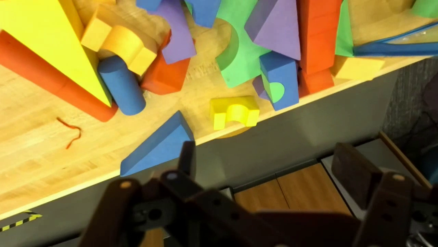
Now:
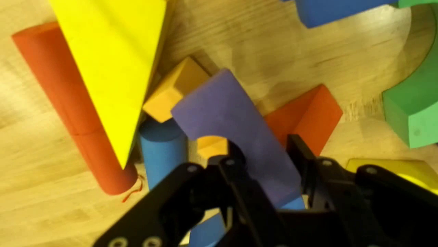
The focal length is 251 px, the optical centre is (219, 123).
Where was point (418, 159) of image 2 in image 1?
[248, 95]
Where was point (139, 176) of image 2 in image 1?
[74, 126]
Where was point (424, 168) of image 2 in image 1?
[250, 100]
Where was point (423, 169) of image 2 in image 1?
[249, 100]
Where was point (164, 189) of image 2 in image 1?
on the gripper
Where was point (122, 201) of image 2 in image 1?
[64, 147]
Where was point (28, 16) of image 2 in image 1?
out of view
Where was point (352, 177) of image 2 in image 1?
on the gripper
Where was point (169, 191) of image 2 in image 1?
on the gripper
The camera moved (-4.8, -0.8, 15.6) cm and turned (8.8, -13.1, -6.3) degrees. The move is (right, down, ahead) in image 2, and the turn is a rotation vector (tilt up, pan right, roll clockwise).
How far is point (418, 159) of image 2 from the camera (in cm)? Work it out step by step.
Match in image 1: (248, 95)
Lens distortion: small
With the camera's turn undone = (248, 95) rotated by (-8.8, 13.1, 6.3) degrees = (309, 140)
Shift in x = 309 - 418 = -109 px
Pixels from centre = 309 - 219 = 90 px
Depth = (focal length · move right - pixels from centre · move ahead) / shift = (251 · (-4.8) - 90 · 15.6) / (-109) = (-1204.8 - 1404) / (-109) = -2608.8 / (-109) = 23.9 cm
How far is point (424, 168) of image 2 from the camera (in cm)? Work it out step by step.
Match in image 1: (250, 100)
Lens distortion: small
With the camera's turn undone = (250, 100) rotated by (-8.8, 13.1, 6.3) degrees = (311, 146)
Shift in x = 311 - 424 = -113 px
Pixels from centre = 311 - 219 = 92 px
Depth = (focal length · move right - pixels from centre · move ahead) / shift = (251 · (-4.8) - 92 · 15.6) / (-113) = (-1204.8 - 1435.2) / (-113) = -2640 / (-113) = 23.4 cm
